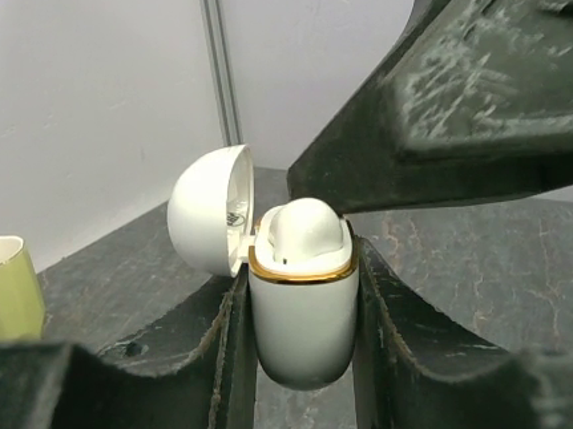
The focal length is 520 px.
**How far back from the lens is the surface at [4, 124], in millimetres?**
682 millimetres

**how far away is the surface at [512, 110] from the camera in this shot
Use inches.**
3 inches

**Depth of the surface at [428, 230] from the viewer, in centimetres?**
69 centimetres

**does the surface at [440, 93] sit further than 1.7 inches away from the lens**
yep

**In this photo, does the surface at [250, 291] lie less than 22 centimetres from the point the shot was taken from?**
yep

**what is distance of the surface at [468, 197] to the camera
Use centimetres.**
14 centimetres

